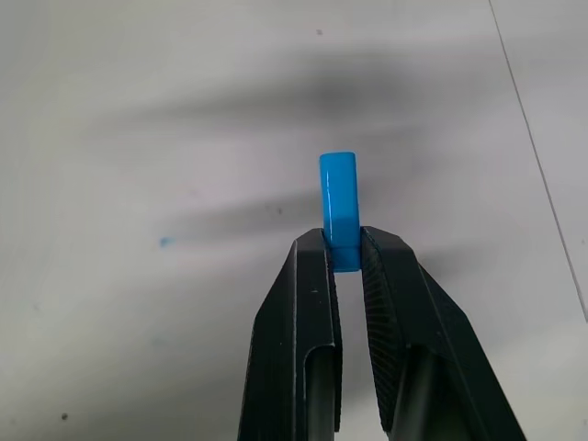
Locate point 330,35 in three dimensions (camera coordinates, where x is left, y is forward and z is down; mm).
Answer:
(-21, 181, -93)

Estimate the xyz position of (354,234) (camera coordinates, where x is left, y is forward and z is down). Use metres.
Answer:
(-0.017, 0.094, 0.004)

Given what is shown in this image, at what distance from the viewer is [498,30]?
218 millimetres

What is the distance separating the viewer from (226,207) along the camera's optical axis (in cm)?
15.0

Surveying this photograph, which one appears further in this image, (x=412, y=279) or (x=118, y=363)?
(x=118, y=363)

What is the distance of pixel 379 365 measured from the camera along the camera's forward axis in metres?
0.073

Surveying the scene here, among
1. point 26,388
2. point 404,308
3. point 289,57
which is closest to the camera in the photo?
point 404,308

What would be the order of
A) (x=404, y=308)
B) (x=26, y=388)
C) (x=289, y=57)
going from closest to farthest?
(x=404, y=308)
(x=26, y=388)
(x=289, y=57)

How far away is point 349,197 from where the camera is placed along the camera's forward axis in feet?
0.314

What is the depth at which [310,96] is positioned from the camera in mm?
171

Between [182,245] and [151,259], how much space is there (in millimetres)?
13

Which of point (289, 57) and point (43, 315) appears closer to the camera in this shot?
point (43, 315)

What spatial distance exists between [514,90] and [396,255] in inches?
7.71

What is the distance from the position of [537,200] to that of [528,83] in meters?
0.075

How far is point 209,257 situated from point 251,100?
73 millimetres

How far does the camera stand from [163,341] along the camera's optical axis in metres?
0.133

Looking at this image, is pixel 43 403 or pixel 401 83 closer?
pixel 43 403

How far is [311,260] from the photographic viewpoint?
0.077m

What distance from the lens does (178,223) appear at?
0.473 feet

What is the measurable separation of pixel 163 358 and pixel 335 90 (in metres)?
0.139

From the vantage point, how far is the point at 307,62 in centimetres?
17.4

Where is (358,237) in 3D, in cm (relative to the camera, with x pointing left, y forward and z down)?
(-1.8, 9.5, 0.4)
